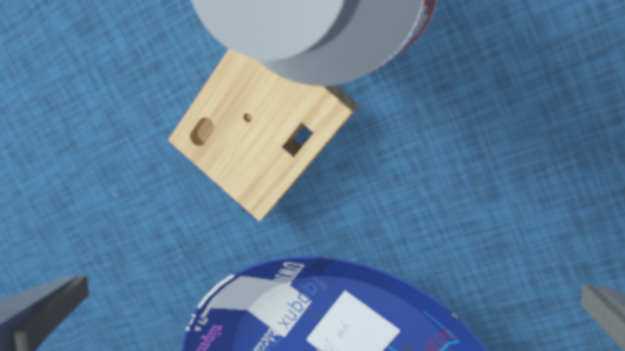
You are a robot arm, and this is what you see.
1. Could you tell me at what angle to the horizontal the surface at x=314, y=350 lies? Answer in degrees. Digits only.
0
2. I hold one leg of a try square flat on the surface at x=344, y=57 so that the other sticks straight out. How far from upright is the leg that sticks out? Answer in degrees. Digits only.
61
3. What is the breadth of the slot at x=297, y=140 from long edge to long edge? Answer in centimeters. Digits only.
0.7
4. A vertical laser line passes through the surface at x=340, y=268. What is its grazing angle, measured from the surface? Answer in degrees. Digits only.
47
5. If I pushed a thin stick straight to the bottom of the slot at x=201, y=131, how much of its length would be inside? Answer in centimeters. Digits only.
0.7
